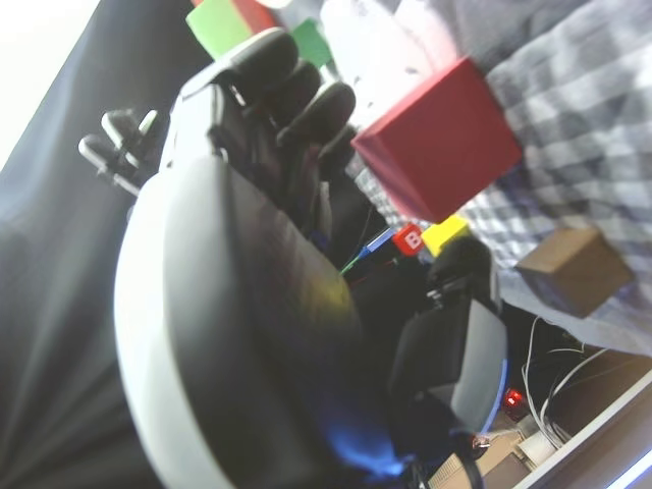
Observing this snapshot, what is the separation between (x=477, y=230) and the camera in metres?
0.176

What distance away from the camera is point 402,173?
0.329ft
